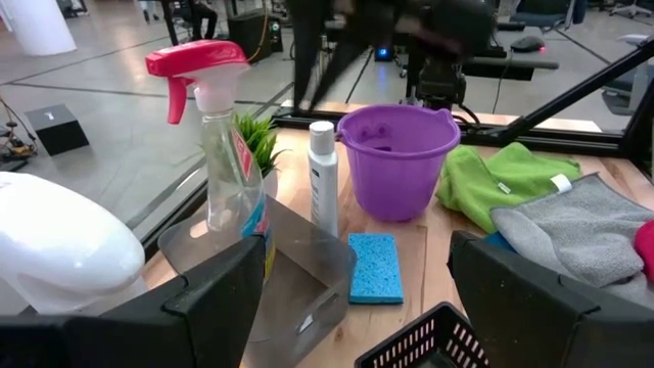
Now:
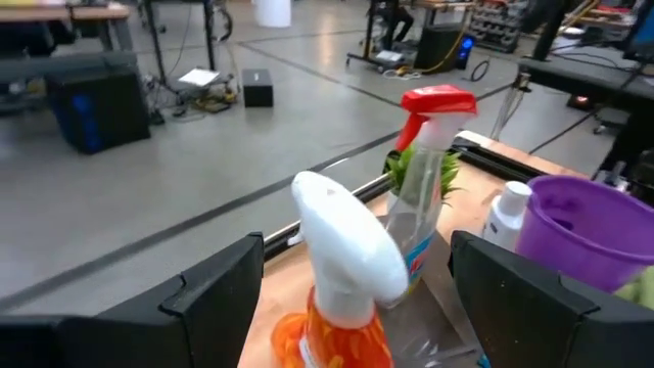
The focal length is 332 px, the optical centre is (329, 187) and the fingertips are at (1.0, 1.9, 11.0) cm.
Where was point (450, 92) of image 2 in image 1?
[204, 45]
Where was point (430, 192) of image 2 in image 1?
[238, 159]
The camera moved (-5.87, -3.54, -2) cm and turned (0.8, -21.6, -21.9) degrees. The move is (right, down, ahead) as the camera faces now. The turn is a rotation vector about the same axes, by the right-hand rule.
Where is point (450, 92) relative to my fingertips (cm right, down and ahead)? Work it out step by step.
In image 1: (204, 45)
Lens distortion: small
Without the rotation = (204, 45) rotated by (-0.8, 21.6, 21.9) degrees = (389, 44)
Parallax in x = 389 - 450 = -61 px
Pixels from centre = 389 - 329 = 60 px
Depth = (focal length · move right - pixels from centre · move ahead) / parallax = (332 · (-5.87) - 60 · (-2)) / (-61) = (-1948.84 - (-120)) / (-61) = -1828.84 / (-61) = 30.0 cm
Right of the camera = (x - centre x) · depth / focal length = (450 - 329) · 30.0 / 332 = 10.9 cm
Down from the camera = (y - centre y) · depth / focal length = (92 - 187) · 30.0 / 332 = -8.6 cm
Offset = (right, down, depth) - fingertips = (10.9, -8.6, 30.0) - (1.0, 1.9, 11.0) = (9.9, -10.5, 19.0) cm
Between the fingers? no
